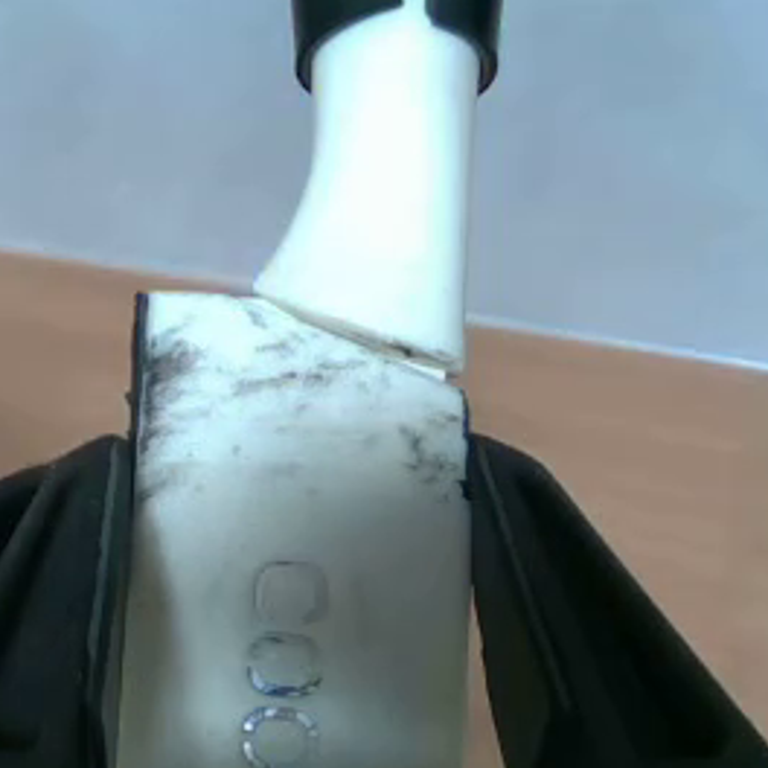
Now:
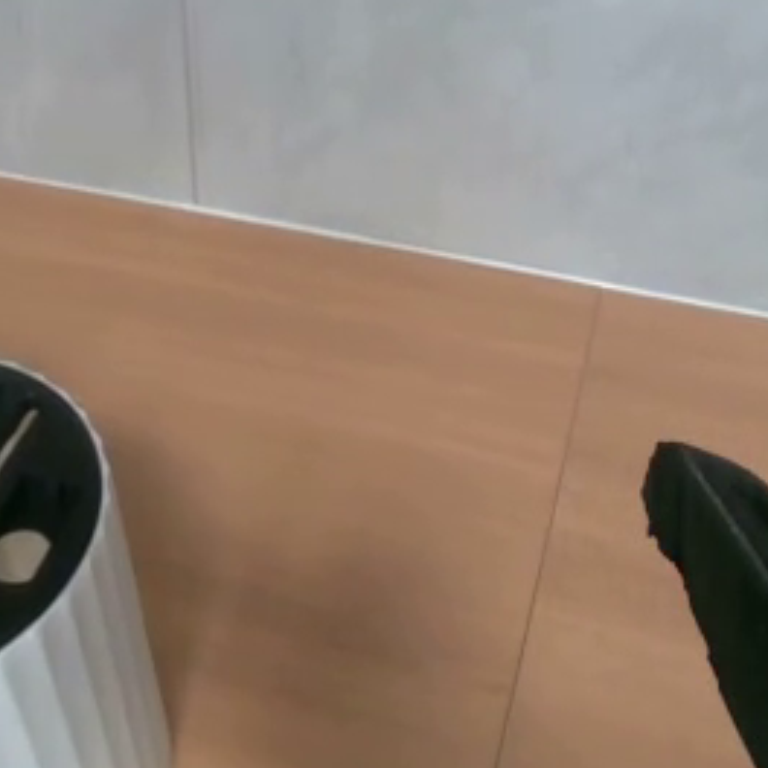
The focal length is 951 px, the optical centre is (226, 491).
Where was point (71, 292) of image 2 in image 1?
hidden
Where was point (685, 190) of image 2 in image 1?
out of view
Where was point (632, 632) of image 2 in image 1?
out of view
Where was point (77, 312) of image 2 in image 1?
hidden
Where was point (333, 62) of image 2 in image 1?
[488, 155]
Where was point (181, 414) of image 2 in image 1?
hidden
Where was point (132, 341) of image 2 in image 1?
hidden
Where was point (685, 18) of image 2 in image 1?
out of view
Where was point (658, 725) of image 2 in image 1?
out of view
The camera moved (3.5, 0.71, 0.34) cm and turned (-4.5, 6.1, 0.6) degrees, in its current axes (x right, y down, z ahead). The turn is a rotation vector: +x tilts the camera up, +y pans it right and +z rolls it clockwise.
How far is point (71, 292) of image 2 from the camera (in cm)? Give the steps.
Match in image 1: hidden, so can't triangulate
Depth by eye ≈ 69.4 cm
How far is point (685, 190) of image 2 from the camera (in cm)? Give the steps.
Match in image 1: out of view, so can't triangulate
Depth by eye ≈ 58.0 cm
